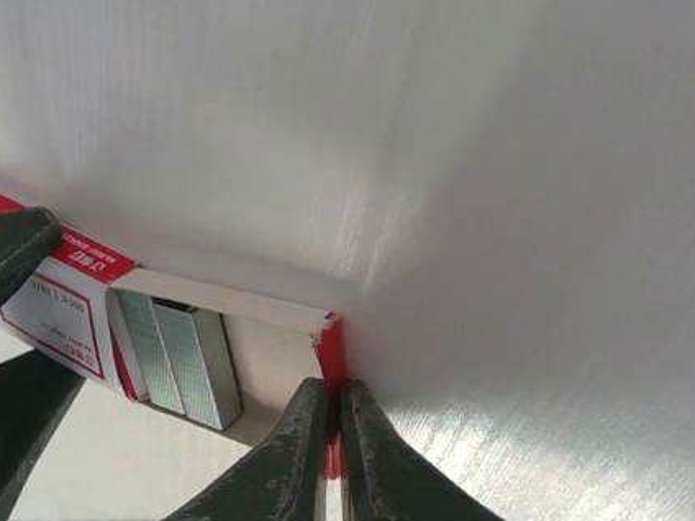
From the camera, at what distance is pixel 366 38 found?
0.110 m

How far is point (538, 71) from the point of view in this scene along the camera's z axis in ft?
0.319

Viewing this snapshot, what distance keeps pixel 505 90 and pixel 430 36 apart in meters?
0.014

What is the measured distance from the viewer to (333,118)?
0.120m

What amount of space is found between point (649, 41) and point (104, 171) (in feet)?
0.389

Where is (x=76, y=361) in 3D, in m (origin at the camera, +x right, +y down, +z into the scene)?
(-0.072, 0.027, 0.185)

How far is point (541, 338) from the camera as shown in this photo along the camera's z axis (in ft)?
0.381

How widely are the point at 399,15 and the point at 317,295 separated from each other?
0.190ft

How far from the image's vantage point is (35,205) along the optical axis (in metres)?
0.186

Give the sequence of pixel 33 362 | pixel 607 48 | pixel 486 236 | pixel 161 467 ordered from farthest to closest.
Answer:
1. pixel 161 467
2. pixel 33 362
3. pixel 486 236
4. pixel 607 48

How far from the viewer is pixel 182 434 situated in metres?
0.200

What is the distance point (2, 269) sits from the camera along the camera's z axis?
0.510 ft

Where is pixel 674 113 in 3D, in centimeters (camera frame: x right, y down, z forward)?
(4.1, -1.8, 9.0)

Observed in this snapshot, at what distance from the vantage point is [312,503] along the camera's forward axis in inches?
3.31

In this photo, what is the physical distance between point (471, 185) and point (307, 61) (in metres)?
0.034

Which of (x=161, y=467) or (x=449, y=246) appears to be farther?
(x=161, y=467)

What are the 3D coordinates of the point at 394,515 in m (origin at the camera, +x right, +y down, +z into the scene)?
(0.005, 0.028, 0.076)

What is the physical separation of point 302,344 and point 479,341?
0.040 metres

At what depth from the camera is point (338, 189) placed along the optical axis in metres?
0.126

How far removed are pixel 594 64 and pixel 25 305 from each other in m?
0.155

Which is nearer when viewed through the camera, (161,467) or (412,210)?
(412,210)

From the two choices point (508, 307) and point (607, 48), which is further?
point (508, 307)

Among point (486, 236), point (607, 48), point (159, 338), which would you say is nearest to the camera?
point (607, 48)
